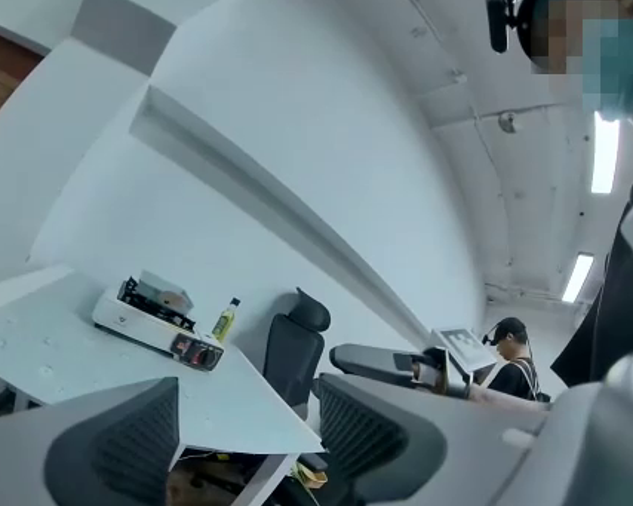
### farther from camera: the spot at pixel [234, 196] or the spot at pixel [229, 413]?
The spot at pixel [234, 196]

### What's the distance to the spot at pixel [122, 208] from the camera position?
0.617 meters

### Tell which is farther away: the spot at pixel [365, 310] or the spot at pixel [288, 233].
The spot at pixel [365, 310]

